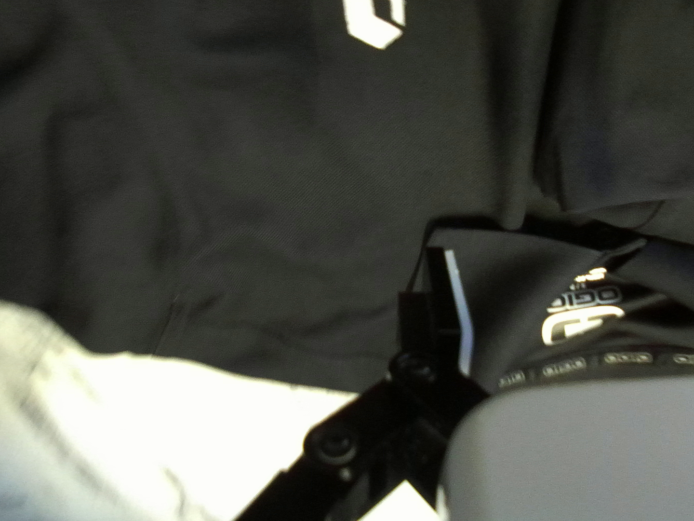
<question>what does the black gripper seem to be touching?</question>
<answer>dark fabric</answer>
<question>how about the surface at <122, 347>, is it farther than 5.4 inches from the camera
(yes/no)</question>
<answer>yes</answer>
<question>What distance separates the printed collar at <580, 309> from the camera?</question>
<answer>Approximately 9.6 inches.</answer>
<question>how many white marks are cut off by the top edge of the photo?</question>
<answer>there's just one.</answer>
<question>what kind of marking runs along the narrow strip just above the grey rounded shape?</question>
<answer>small repeated logos</answer>
